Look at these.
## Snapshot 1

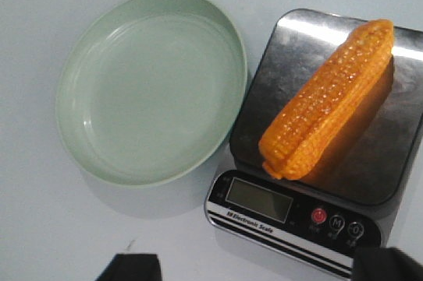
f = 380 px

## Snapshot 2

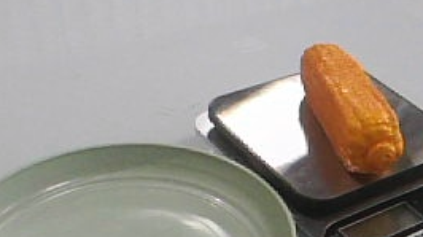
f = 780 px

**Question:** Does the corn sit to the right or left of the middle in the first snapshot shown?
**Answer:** Right

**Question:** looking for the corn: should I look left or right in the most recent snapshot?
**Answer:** Right

